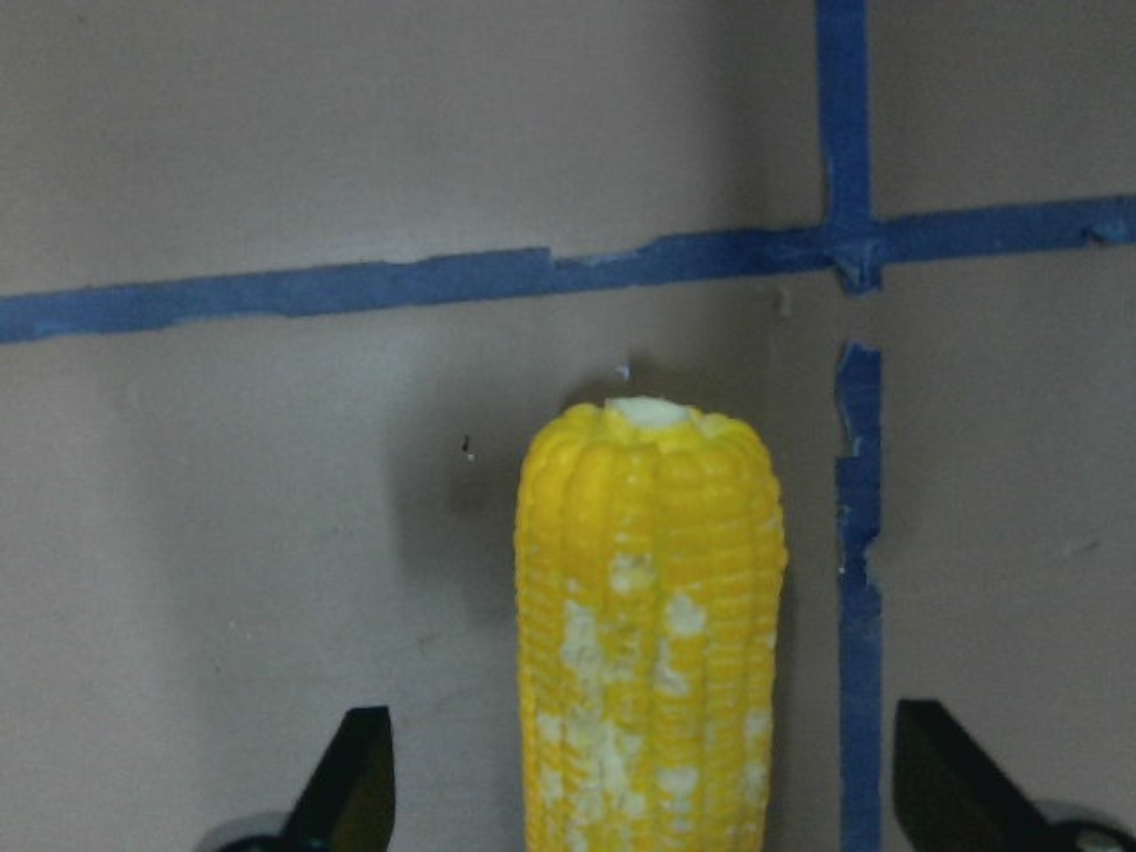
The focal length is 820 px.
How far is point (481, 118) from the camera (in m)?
0.157
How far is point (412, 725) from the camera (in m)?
0.190
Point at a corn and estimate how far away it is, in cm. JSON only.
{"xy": [648, 542], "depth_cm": 13.9}
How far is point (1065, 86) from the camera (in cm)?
15.3
